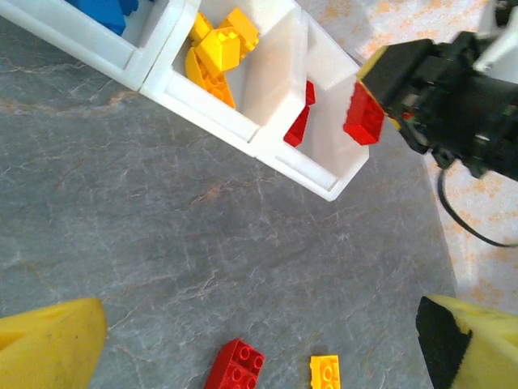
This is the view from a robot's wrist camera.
Question: Say the depth of the small yellow lego at <324, 366>. Tell me briefly.
Answer: I'd say 31.2 cm.

Question: To get my fingers lined up with the small yellow lego at <324, 366>, which way and how far do I move sideways? Tell me briefly.
Answer: It comes to 6.6 cm right.

